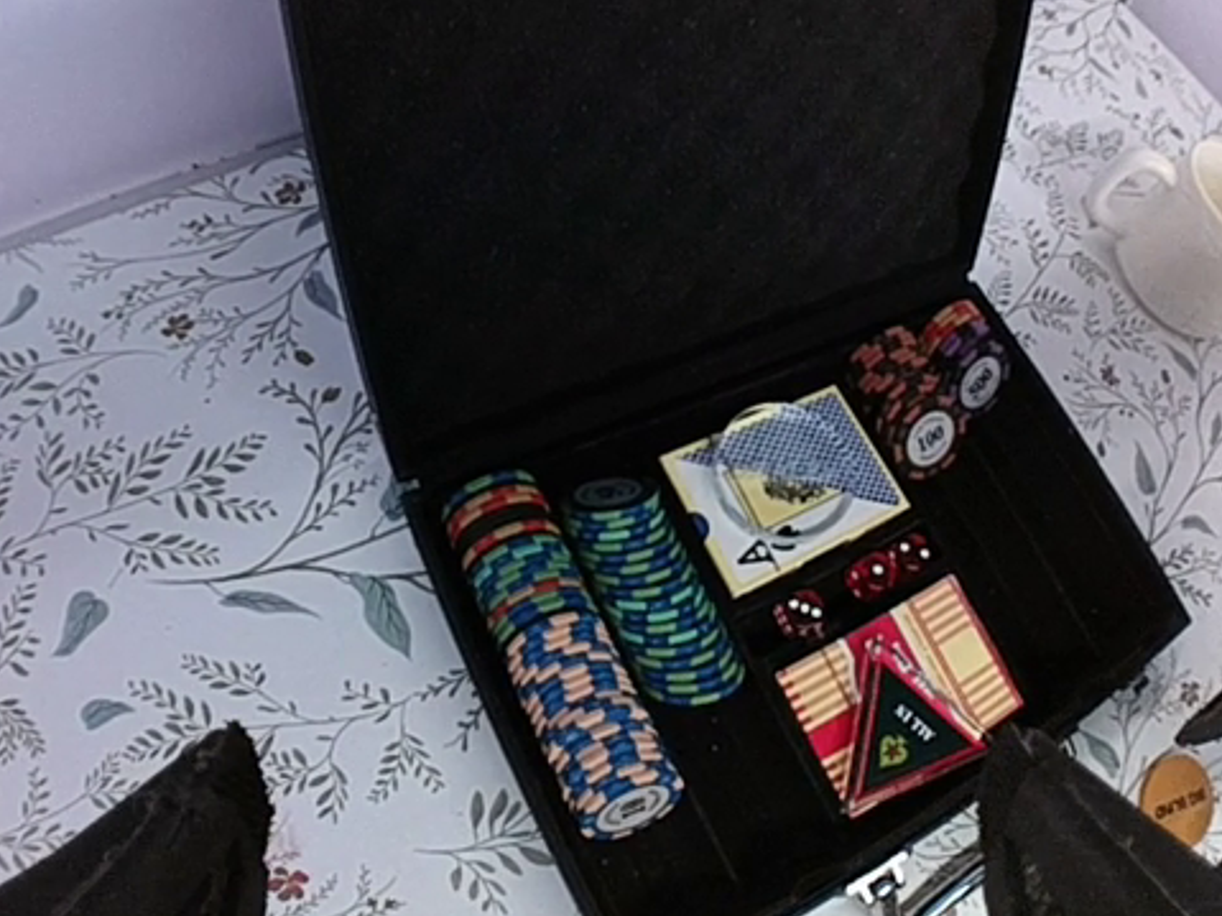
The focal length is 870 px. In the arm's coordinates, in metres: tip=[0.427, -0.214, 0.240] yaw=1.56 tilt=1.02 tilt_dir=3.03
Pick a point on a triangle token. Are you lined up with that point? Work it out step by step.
Triangle token: pixel (906, 733)
Spot straight below the gripper: (523, 823)
Error right in the picture ≈ 0.142 m
Error up in the picture ≈ 0.030 m
Picture right, in the arm's axes = (cos(yaw), sin(yaw)) = (cos(1.56), sin(1.56)) = (0.011, 1.000)
Picture up, in the arm's axes = (-sin(yaw), cos(yaw)) = (-1.000, 0.011)
Move = error right × picture right + error up × picture up = 0.142 × (0.011, 1.000) + 0.030 × (-1.000, 0.011) = (-0.028, 0.142) m
Goal = tip + move = (0.427, -0.214) + (-0.028, 0.142) = (0.399, -0.072) m
Distance to move = √((-0.028)² + 0.142²) = 0.145 m
Lined up (within 0.02 m)? 0.145 ≥ 0.02, so no
